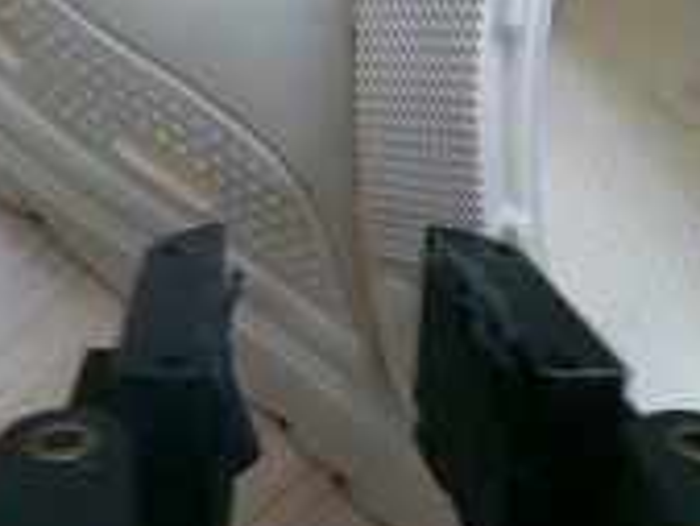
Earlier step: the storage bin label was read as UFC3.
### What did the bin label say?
It said UFC3.

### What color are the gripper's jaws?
The gripper's jaws are black.

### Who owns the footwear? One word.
Unknown

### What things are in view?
Cream footwear with textured surfaces, two gripper jaws and a light wood-look floor are in view.

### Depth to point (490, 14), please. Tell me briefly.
Maybe 104 mm.

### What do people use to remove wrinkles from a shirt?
A clothes iron

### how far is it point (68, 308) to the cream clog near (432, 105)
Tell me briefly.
84 mm or so.

